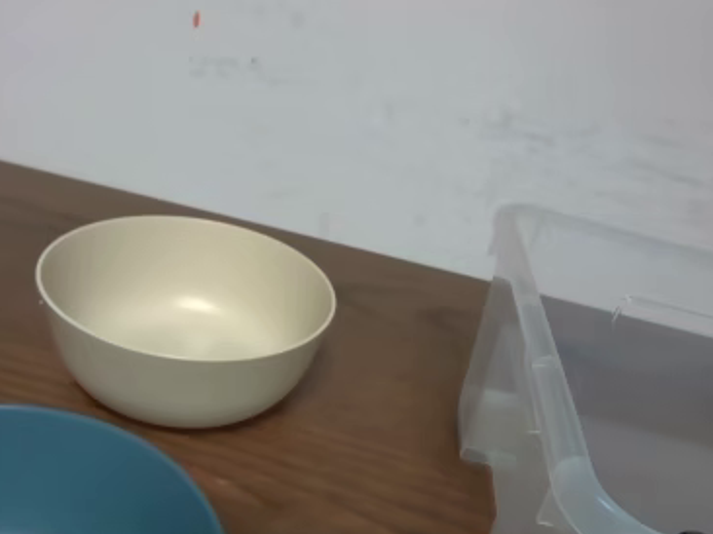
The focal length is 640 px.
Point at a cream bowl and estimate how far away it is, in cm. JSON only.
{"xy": [191, 306], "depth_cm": 44.6}
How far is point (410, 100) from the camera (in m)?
0.553
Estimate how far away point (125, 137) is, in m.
0.599
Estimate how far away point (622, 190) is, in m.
0.568
